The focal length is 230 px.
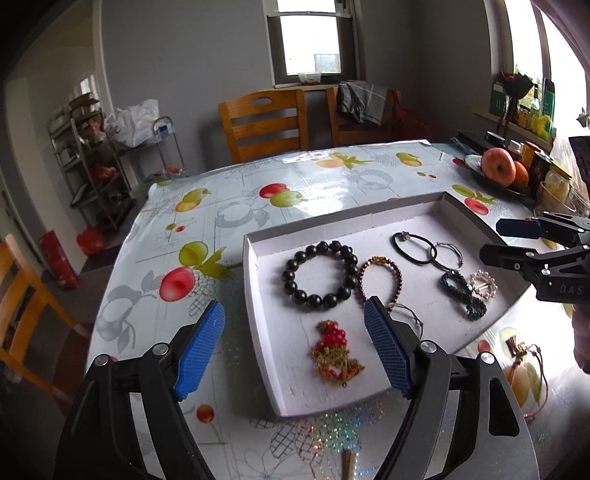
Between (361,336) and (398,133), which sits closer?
(361,336)

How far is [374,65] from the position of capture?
97.4 cm

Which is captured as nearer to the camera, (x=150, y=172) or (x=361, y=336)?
(x=361, y=336)

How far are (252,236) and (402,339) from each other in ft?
0.671

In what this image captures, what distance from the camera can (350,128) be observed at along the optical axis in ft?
3.563

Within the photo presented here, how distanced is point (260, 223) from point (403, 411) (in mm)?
291

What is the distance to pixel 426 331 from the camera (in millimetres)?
175

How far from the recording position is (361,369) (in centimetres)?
15.7

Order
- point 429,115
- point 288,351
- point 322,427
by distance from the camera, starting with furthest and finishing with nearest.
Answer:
point 429,115 → point 288,351 → point 322,427

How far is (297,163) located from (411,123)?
3.068 ft

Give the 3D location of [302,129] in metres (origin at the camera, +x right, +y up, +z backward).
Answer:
(0.038, 0.583, -1.050)

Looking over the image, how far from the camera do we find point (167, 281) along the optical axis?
0.839ft

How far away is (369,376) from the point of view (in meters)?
0.153

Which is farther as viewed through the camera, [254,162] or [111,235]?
[111,235]

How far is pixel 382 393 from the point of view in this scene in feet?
0.464

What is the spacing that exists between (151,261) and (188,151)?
3.459ft

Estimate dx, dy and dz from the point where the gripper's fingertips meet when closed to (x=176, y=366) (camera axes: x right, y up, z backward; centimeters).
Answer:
(-4.2, -0.9, 6.6)

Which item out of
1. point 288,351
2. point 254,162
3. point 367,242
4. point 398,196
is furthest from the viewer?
point 254,162

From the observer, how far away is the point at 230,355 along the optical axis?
0.182 m

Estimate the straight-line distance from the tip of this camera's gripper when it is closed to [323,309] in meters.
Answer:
0.087

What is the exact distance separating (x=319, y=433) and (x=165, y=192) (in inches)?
20.86

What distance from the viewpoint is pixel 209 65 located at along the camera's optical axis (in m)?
0.841

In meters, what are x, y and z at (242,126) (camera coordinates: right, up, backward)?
(-0.251, 0.565, -0.969)

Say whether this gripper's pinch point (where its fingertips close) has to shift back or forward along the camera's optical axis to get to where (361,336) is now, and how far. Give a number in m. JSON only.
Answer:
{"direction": "forward", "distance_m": 0.052}

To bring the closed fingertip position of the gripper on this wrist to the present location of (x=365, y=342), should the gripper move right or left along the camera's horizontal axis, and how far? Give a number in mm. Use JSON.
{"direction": "right", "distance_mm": 61}

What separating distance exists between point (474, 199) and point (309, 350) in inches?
16.12

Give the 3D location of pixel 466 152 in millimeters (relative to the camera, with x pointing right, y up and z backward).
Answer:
(537, 287, -518)
